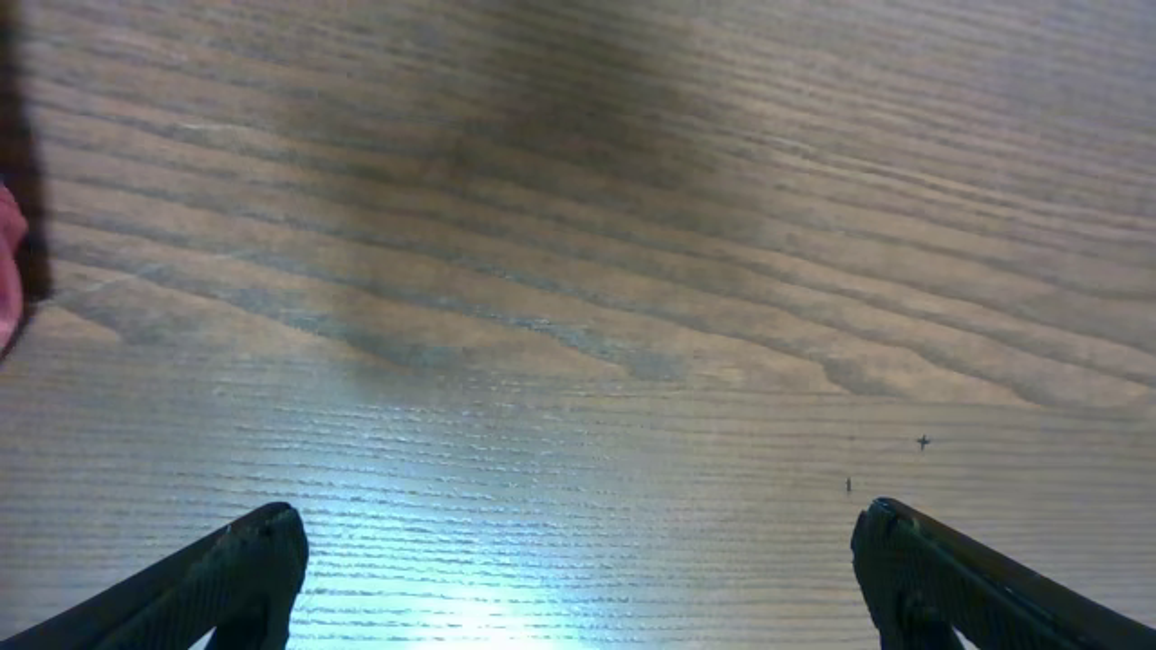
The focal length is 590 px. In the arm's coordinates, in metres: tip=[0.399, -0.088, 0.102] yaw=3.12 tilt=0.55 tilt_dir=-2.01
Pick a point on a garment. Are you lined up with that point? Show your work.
Garment: at (13, 226)
Where the gripper would land: (503, 436)
Offset right in the image: about -0.138 m
Offset up in the image: about 0.063 m
Image right, in the arm's axes = (cos(yaw), sin(yaw)) = (cos(3.12), sin(3.12)) = (-1.000, 0.022)
Image up, in the arm's axes = (-sin(yaw), cos(yaw)) = (-0.022, -1.000)
Move = offset right * image right + offset up * image up = -0.138 * (-1.000, 0.022) + 0.063 * (-0.022, -1.000) = (0.137, -0.066) m
Goal = tip + move = (0.399, -0.088) + (0.137, -0.066) = (0.536, -0.154) m
Distance to move = sqrt(0.137^2 + (-0.066)^2) = 0.152 m
Lined up (within 0.02 m)? 0.152 >= 0.02, so no
